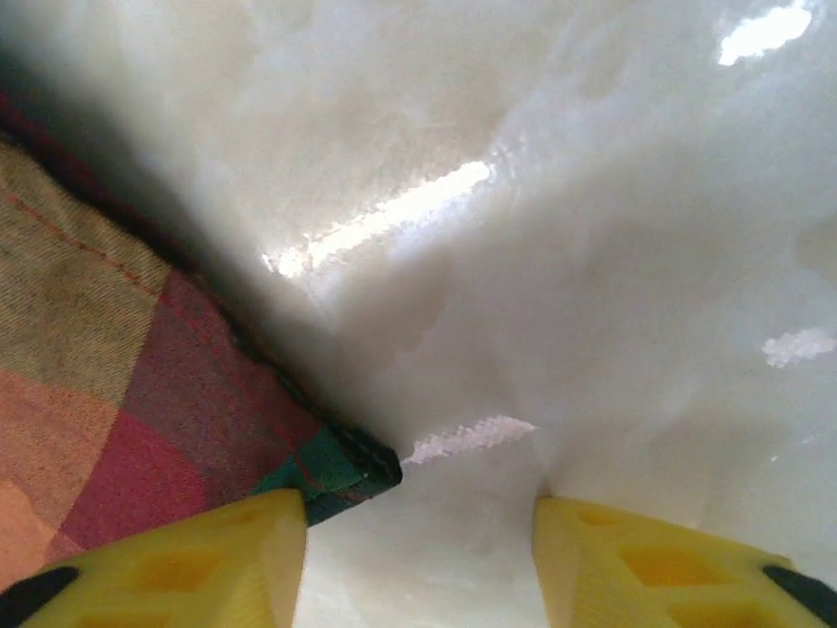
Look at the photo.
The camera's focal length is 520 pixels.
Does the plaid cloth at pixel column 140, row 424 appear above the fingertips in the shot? yes
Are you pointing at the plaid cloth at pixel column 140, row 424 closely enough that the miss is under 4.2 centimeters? no
